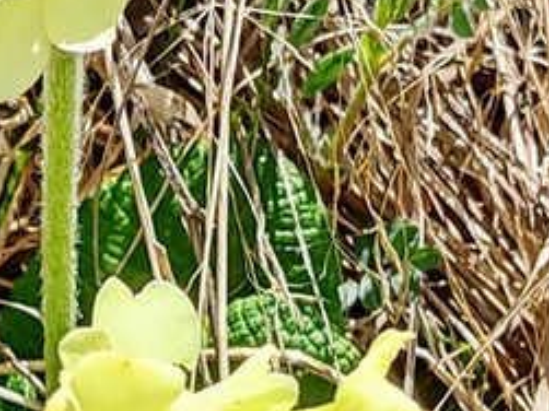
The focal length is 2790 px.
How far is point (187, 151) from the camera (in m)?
0.298
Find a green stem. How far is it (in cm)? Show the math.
Location: (60, 202)
Endpoints: (51, 390), (64, 53)
Apparent size = sqrt((64 - 51)^2 + (390 - 53)^2) = 337 px
Actual size: about 2.9 cm
Distance from the camera = focal length * actual size / apparent size = 2790 * 2.9 / 337 = 24.0 cm
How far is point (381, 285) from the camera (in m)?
0.304
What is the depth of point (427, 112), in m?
0.313
